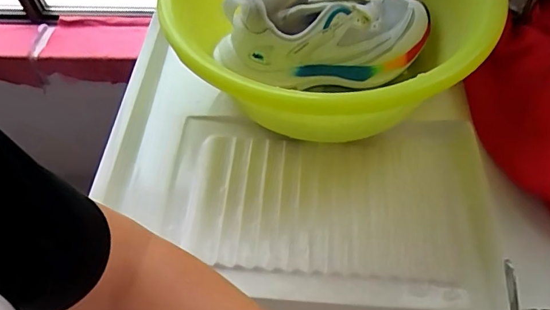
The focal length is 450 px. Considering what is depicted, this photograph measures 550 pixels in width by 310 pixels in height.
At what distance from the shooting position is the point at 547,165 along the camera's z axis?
18.63 inches

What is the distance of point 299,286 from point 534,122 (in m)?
0.33

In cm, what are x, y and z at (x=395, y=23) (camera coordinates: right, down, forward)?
(15.8, -17.1, 58.6)

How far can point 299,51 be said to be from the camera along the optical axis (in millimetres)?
512

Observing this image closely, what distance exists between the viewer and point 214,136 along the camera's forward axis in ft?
1.94

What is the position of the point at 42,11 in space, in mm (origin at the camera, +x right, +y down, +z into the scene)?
(-611, -376, 1221)

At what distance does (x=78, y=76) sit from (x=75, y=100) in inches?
3.20

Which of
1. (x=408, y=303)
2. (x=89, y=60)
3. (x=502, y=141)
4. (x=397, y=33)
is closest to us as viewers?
(x=408, y=303)

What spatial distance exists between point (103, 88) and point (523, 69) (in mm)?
1024

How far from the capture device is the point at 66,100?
125.9cm

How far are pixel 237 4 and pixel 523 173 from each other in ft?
1.19

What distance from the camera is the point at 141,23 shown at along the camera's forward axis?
1207mm

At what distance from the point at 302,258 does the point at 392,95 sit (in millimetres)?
201

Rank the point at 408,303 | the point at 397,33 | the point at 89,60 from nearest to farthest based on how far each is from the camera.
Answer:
1. the point at 408,303
2. the point at 397,33
3. the point at 89,60

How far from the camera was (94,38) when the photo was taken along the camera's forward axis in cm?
120.8

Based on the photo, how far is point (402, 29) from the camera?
59.1 cm

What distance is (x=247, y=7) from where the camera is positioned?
1.557 feet

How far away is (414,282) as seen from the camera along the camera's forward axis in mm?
480

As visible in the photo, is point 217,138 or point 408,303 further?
point 217,138

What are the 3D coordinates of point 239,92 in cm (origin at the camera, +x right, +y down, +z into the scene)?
(-3.4, -6.0, 43.7)

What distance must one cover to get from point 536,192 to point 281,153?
0.990 ft

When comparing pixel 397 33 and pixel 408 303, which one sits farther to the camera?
pixel 397 33

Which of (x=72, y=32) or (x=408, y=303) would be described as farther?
(x=72, y=32)
